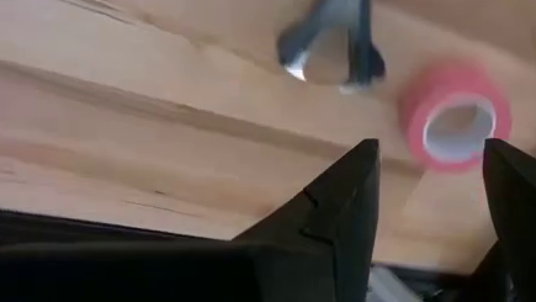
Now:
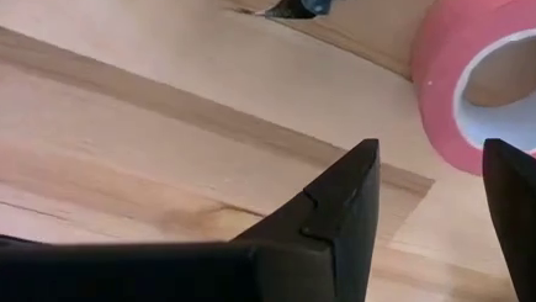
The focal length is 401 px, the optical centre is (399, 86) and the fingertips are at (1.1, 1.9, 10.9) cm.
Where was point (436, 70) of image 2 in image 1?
[415, 116]
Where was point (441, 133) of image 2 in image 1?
[416, 150]
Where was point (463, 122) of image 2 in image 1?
[428, 145]
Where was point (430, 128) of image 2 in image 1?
[410, 147]
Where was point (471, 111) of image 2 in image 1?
[432, 138]
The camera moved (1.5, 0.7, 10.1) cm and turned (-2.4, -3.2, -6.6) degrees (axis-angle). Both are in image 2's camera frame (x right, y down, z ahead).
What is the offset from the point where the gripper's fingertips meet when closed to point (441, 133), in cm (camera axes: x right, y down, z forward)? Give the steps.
In image 1: (416, 150)
Lens distortion: small
Corrected for the turn = (416, 150) rotated by (2.4, 3.2, 6.6) degrees = (432, 136)
Disparity in x = 432 − 441 = -9 px, too small to triangulate
Estimated depth ≈ 11.3 cm
Right of the camera = (x − centre x) × depth / focal length = (441 − 399) × 11.3 / 401 = 1.2 cm
Down from the camera = (y − centre y) × depth / focal length = (133 − 86) × 11.3 / 401 = 1.3 cm
From the fingertips = (right, down, depth) − fingertips = (1.2, 1.3, 11.3) − (1.1, 1.9, 10.9) = (0.1, -0.6, 0.4) cm
Between the fingers? maybe
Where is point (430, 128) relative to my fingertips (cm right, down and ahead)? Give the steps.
In image 1: (410, 147)
Lens distortion: too large to triangulate
Estimated depth ≈ 11.2 cm
Right of the camera = (x − centre x) × depth / focal length = (430 − 399) × 11.2 / 401 = 0.9 cm
Down from the camera = (y − centre y) × depth / focal length = (128 − 86) × 11.2 / 401 = 1.2 cm
From the fingertips = (right, down, depth) − fingertips = (0.9, 1.2, 11.2) − (1.1, 1.9, 10.9) = (-0.2, -0.7, 0.3) cm
Between the fingers? maybe
